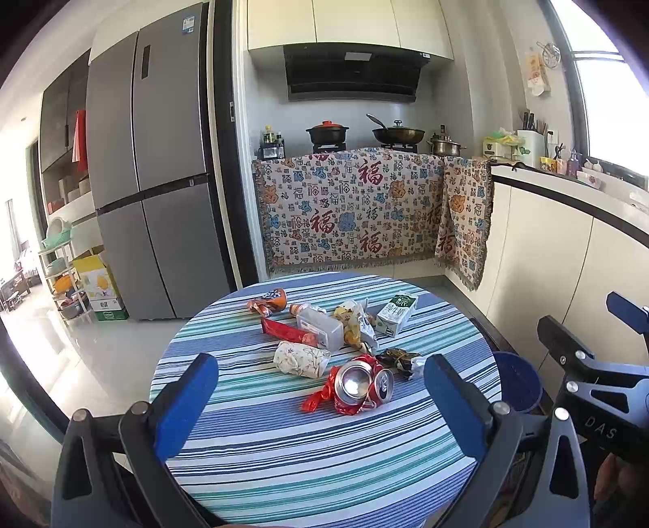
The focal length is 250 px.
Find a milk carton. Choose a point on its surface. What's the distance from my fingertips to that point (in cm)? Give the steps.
Where the fingertips would meet: pixel (319, 343), depth ~ 13.1 cm
Milk carton: pixel (396, 314), depth ~ 45.9 cm
Forward = object depth - fingertip depth = 45.9 - 13.1 = 32.8 cm
Right of the fingertips ~ 14.8 cm
Down from the fingertips ~ 3.4 cm
Distance = sqrt(forward**2 + right**2 + down**2) = sqrt(32.8**2 + 14.8**2 + 3.4**2) = 36.1 cm
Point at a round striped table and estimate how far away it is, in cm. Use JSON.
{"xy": [284, 467], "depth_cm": 23.7}
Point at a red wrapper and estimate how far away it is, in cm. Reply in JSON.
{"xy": [286, 331], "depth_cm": 44.2}
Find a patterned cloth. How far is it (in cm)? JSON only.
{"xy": [353, 207], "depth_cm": 115.7}
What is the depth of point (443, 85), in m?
1.175
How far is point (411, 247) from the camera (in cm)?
127.6
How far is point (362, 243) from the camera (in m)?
1.245
